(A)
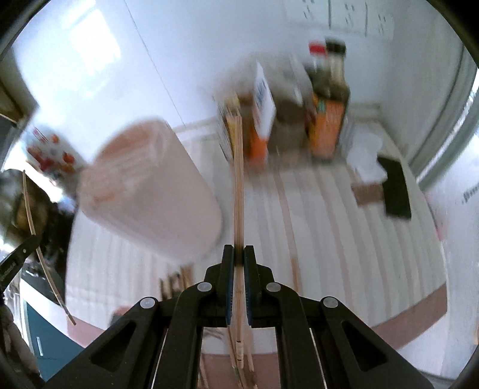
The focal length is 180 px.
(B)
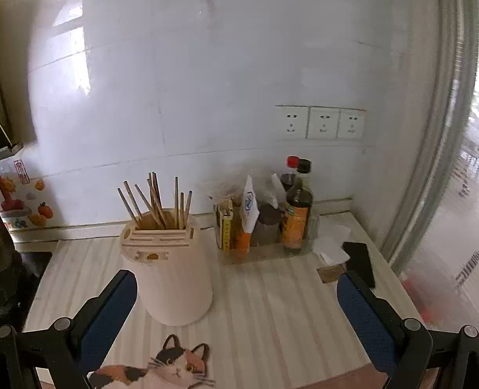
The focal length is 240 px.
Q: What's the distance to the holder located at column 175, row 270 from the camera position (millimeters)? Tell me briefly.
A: The depth is 346 mm.
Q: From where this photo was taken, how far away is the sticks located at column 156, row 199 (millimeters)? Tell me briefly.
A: About 409 mm.
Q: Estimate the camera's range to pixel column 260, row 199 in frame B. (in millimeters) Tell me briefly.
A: That's 581 mm.
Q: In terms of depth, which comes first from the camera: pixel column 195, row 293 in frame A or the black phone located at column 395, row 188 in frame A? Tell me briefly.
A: Pixel column 195, row 293 in frame A, by the look of it.
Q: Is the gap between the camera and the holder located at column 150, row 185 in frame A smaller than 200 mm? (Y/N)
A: Y
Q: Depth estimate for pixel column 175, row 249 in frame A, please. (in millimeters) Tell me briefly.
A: It's about 240 mm away.
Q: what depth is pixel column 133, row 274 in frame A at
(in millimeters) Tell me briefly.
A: The depth is 307 mm.
